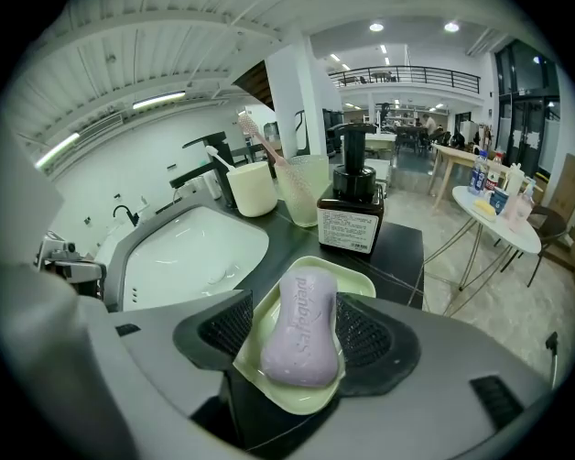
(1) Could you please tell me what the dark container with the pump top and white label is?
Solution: A pump dispenser bottle
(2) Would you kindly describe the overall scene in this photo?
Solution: A gripper is positioned around a dish holding a bar of soap, beside a white basin and some toiletries on a dark surface. Behind it is a large, bright indoor space with tables, ceiling lights and an upper level with a railing. A small round white table on the right holds several bottles.
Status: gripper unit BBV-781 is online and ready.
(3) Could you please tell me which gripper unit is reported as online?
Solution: BBV-781
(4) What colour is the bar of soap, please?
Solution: The bar of soap is light purple.
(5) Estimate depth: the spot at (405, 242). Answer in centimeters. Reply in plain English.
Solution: About 15.2 cm from the camera.
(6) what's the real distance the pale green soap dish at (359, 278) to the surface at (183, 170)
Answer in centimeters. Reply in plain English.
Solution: 522.3 cm or so.
